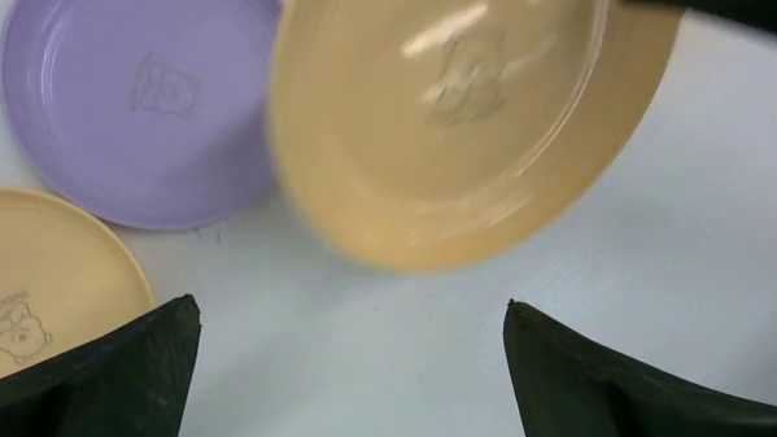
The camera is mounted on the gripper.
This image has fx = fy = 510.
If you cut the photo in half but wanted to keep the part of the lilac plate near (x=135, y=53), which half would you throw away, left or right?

right

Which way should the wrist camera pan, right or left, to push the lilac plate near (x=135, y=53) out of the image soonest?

right

